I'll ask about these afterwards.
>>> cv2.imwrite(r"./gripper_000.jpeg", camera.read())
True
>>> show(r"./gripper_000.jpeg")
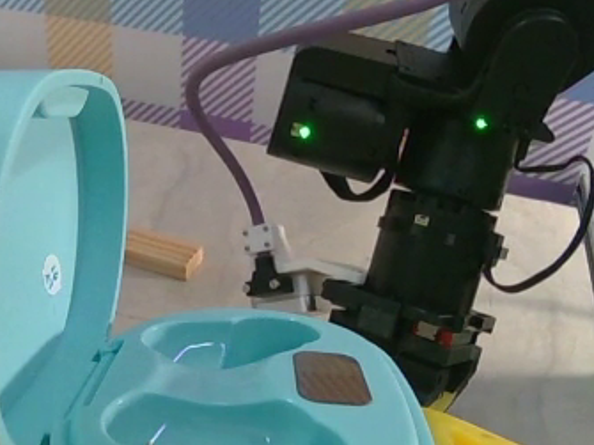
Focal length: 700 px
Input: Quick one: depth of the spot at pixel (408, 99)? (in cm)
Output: The depth is 34.0 cm.
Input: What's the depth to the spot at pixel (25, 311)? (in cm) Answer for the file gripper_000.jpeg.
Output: That's 7.9 cm.
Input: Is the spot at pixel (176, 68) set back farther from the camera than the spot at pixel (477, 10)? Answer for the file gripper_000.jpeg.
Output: yes
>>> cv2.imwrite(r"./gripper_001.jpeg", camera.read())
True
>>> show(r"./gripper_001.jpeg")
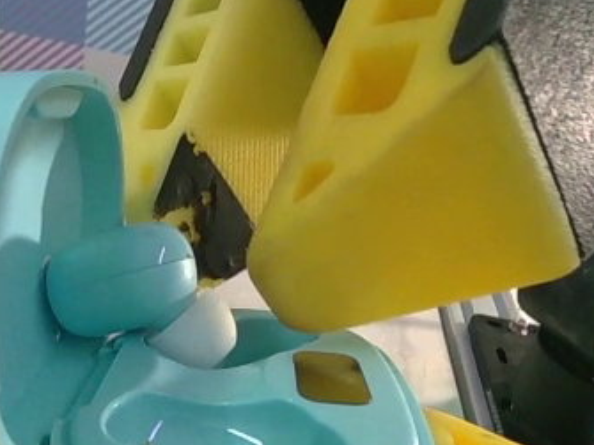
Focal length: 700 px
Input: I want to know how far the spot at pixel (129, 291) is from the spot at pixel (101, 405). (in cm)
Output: Somewhere around 1.3 cm.
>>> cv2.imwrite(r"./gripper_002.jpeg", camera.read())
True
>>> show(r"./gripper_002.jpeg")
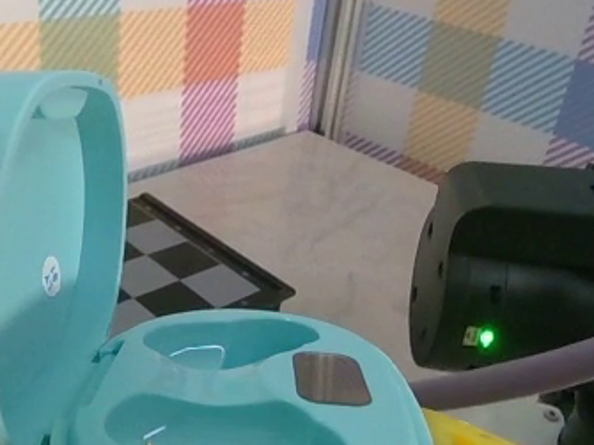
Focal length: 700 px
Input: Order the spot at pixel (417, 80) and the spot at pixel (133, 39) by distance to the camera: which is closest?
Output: It's the spot at pixel (133, 39).
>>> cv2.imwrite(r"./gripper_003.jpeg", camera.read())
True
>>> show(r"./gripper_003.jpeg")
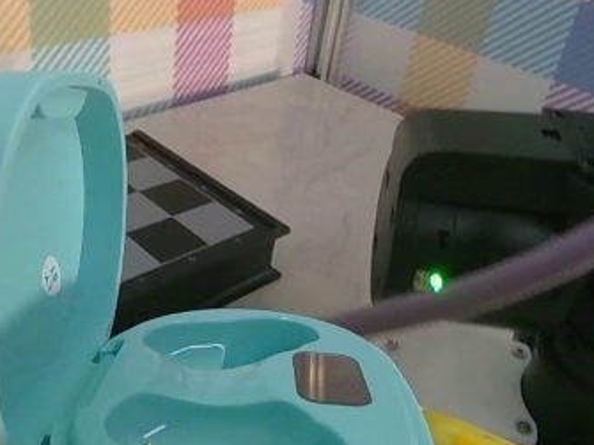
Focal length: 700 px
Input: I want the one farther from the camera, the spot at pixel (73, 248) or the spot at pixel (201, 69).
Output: I think the spot at pixel (201, 69).
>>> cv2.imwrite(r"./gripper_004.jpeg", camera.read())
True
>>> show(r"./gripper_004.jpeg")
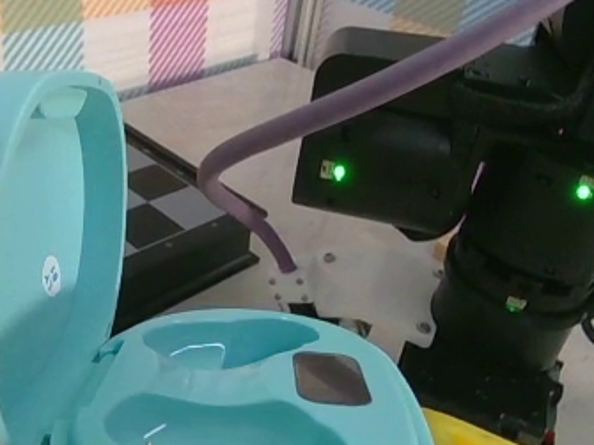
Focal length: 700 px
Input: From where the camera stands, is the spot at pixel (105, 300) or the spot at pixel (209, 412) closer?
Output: the spot at pixel (209, 412)
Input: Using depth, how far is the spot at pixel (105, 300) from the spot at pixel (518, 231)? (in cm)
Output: About 19.7 cm, straight-line.
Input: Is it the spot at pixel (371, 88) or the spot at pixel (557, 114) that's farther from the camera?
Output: The spot at pixel (557, 114) lies farther out.
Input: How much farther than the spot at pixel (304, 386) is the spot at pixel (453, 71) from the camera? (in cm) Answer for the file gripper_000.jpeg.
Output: 27.0 cm farther.
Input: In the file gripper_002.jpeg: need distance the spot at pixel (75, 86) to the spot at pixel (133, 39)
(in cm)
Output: It comes to 64.3 cm.
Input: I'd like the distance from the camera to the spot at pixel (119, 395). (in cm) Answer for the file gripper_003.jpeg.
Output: I'd say 7.4 cm.
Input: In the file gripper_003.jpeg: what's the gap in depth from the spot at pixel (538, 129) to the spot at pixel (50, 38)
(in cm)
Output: It's 38.5 cm deeper.
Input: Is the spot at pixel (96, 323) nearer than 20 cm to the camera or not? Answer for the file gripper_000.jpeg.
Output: yes
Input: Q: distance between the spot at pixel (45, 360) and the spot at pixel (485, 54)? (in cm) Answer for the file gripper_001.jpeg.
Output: Looks like 5.9 cm.
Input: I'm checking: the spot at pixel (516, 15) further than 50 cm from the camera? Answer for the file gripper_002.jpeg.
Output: yes
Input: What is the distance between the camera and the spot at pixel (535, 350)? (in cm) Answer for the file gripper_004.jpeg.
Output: I'd say 29.1 cm.
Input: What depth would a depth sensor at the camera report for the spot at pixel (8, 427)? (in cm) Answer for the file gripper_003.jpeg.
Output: Looks like 6.3 cm.
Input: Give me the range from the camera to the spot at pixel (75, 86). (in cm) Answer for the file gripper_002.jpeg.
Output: Somewhere near 7.4 cm.
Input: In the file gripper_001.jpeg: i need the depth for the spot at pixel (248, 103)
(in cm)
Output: 11.6 cm from the camera.
